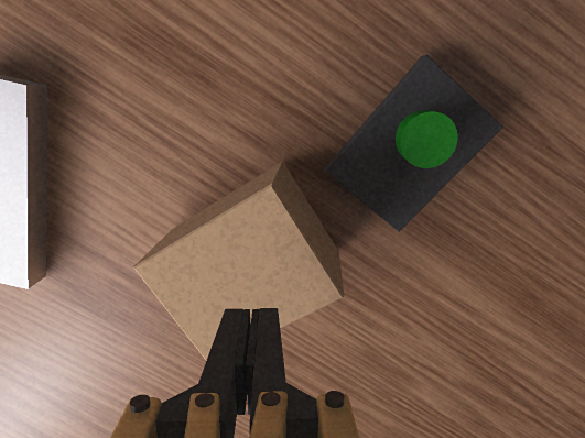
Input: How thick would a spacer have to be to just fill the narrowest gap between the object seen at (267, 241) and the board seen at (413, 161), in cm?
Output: 1.6
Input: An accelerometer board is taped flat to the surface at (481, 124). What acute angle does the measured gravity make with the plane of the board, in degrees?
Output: 90
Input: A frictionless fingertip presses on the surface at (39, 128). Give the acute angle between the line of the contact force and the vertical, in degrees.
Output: 90
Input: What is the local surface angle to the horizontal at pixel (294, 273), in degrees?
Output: 0
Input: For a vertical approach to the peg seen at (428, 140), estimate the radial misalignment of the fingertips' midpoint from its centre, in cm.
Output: 9.2
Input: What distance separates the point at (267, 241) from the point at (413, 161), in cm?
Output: 7.1
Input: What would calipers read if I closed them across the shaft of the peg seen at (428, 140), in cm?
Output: 2.3
